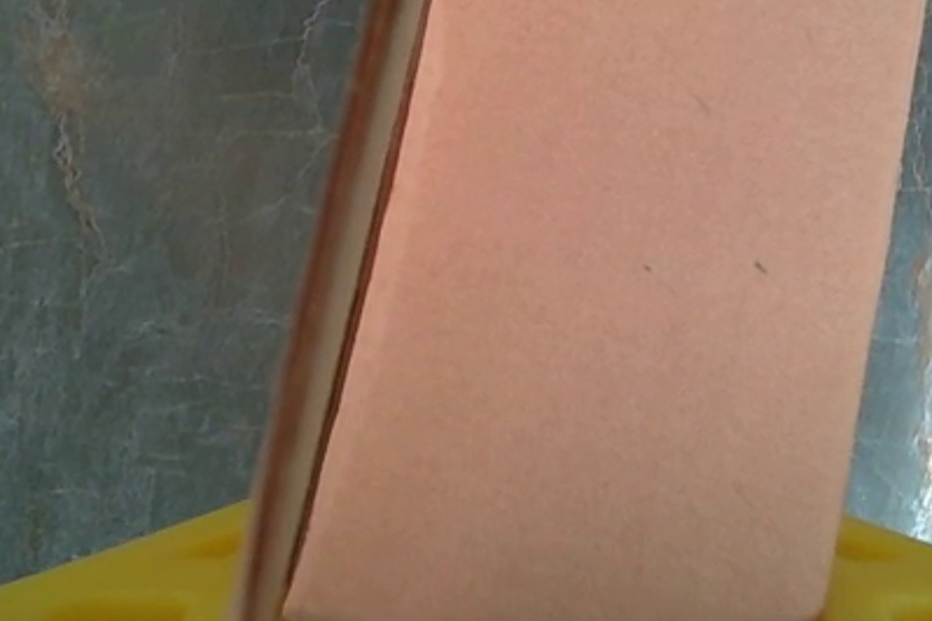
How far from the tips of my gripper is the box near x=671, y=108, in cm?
5.0
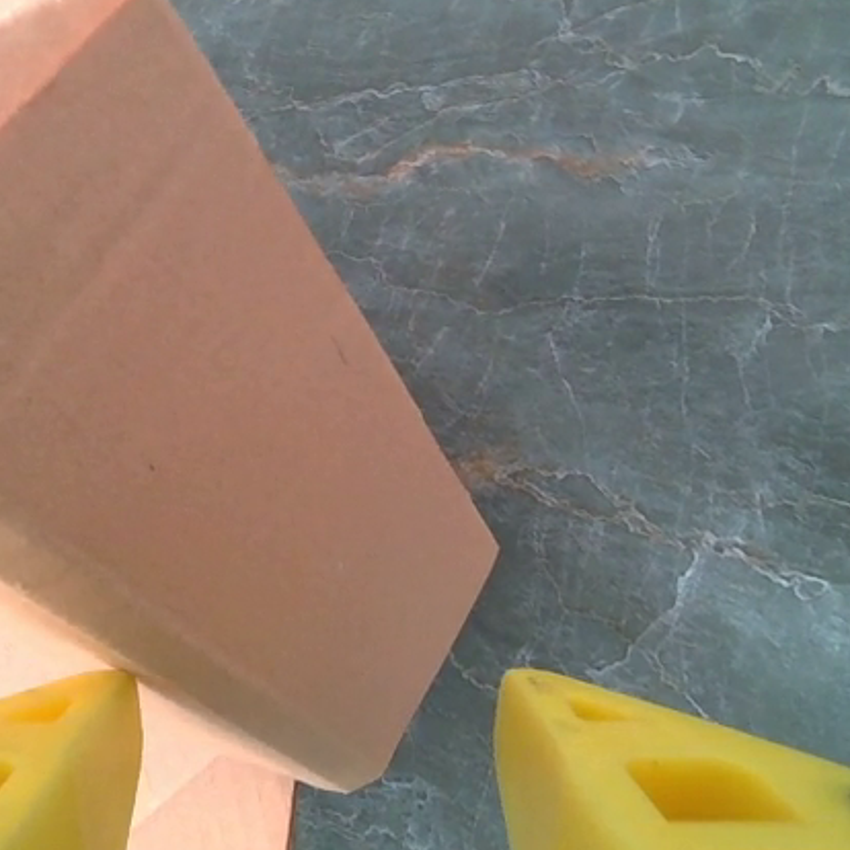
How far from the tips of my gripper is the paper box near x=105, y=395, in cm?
4.4
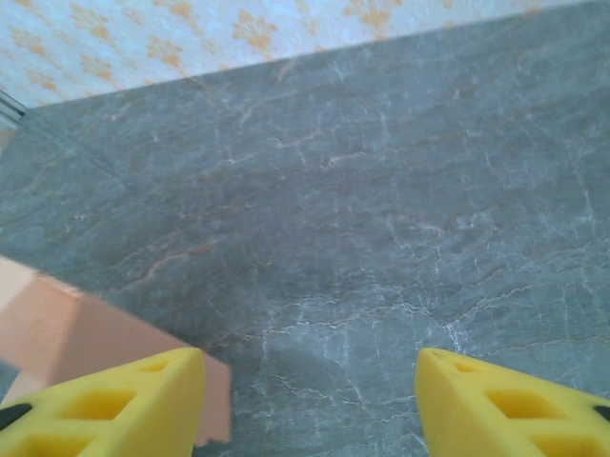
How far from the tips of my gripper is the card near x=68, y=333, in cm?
14.6
